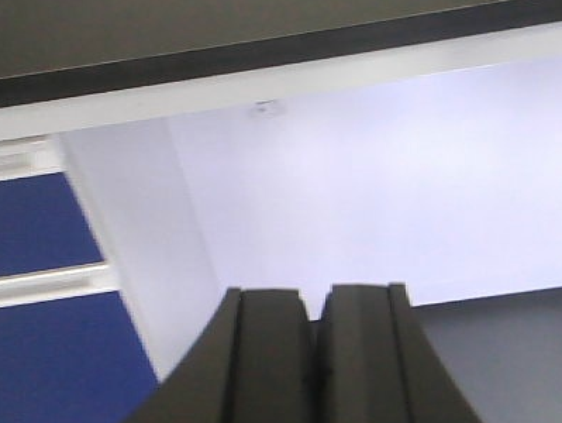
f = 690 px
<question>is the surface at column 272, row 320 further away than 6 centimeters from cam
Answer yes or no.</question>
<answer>Yes.</answer>
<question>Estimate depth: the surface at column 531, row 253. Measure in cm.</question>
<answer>Around 122.5 centimeters.</answer>
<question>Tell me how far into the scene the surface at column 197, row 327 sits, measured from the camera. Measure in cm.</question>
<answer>Around 97.6 centimeters.</answer>
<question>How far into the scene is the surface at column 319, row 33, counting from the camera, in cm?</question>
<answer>Around 50.2 centimeters.</answer>
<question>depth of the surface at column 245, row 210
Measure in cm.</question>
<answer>Around 112.9 centimeters.</answer>
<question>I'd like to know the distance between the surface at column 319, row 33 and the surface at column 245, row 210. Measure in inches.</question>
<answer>Around 25.4 inches.</answer>
